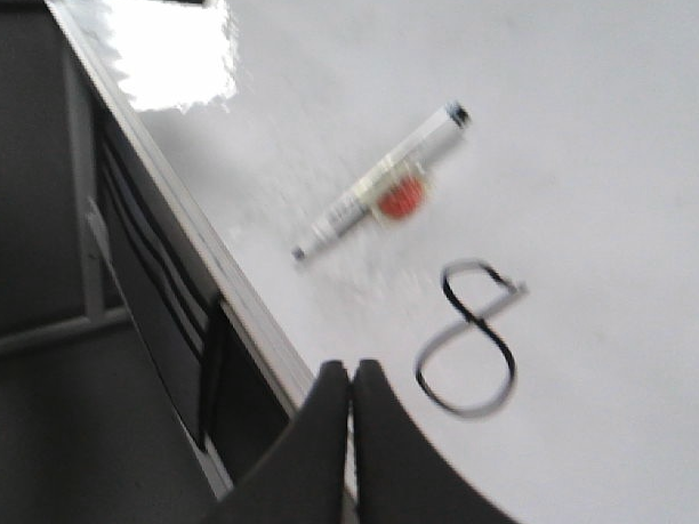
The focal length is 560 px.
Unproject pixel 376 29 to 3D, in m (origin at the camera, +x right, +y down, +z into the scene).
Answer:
(0.019, -0.167, 0.399)

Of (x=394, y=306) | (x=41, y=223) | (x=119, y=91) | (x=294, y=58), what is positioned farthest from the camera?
(x=41, y=223)

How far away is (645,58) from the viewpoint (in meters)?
0.288

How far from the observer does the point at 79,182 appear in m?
1.041

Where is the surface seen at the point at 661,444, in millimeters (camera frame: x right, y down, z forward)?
(130, 76, 235)

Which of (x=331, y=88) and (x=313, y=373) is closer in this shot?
(x=313, y=373)

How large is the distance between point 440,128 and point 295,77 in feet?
0.470

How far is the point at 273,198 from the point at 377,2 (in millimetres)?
162

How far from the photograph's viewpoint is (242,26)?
484 mm

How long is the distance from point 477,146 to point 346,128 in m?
0.100

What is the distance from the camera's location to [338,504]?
6.7cm

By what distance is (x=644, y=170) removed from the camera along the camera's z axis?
27.2 centimetres

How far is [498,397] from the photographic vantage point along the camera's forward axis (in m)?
0.276

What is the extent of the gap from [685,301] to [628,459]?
73 mm

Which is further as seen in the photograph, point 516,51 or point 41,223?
point 41,223

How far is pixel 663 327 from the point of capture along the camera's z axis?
0.813ft

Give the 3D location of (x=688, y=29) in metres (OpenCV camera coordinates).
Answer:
(0.173, -0.119, 0.282)

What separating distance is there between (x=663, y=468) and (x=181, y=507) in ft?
3.302

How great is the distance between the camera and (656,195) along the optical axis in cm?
26.5

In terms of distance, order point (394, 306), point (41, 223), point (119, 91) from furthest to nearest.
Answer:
point (41, 223), point (119, 91), point (394, 306)

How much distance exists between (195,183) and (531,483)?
0.323 m

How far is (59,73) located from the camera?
89.9 cm

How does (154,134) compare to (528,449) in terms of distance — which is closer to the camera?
(528,449)
